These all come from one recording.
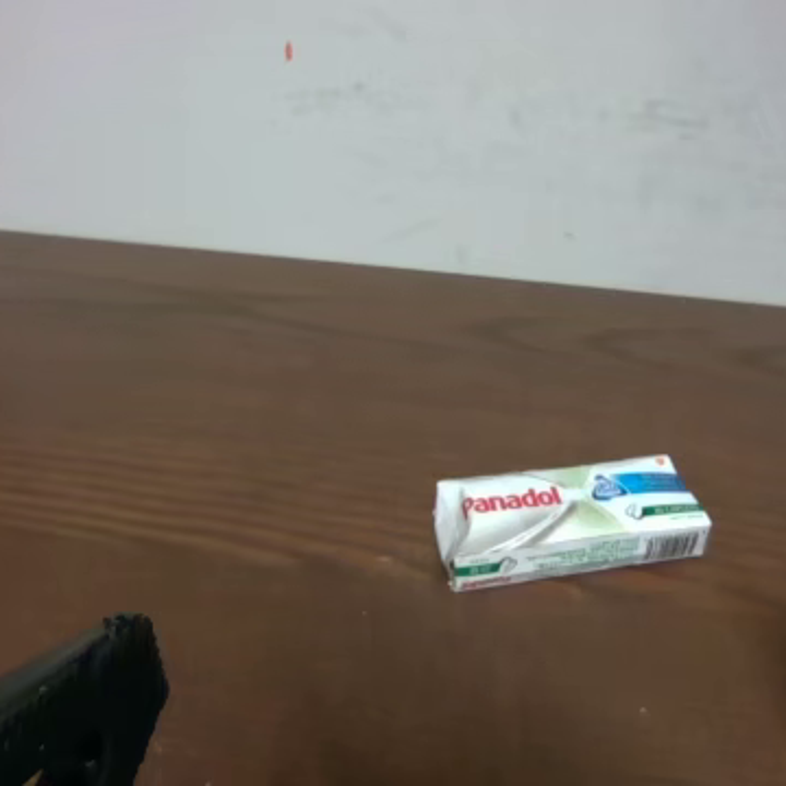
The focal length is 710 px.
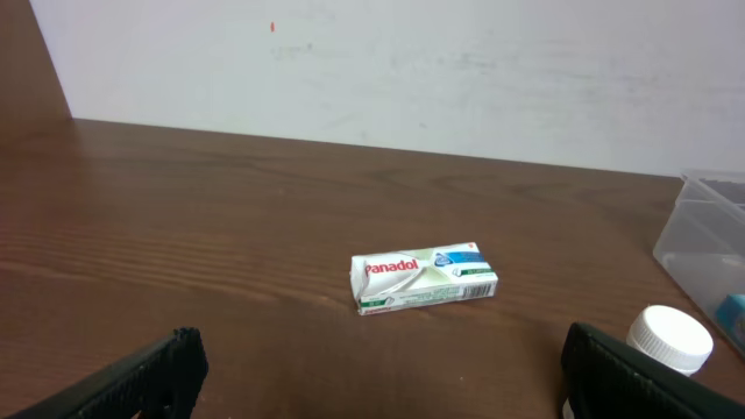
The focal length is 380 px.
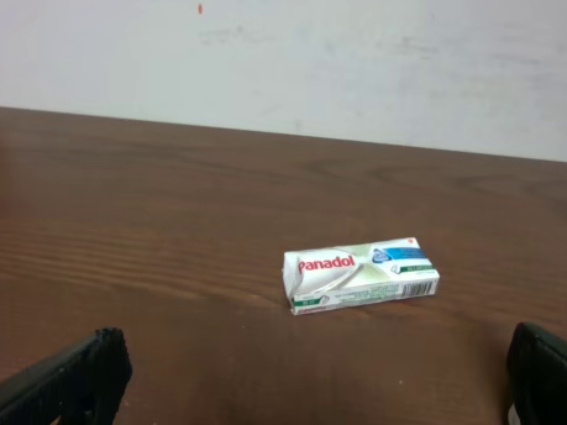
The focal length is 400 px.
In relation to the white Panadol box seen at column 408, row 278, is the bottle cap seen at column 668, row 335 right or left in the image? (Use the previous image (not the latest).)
right
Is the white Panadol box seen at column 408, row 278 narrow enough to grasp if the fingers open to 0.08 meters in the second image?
yes
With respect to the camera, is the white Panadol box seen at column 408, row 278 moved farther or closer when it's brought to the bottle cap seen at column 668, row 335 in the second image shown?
closer
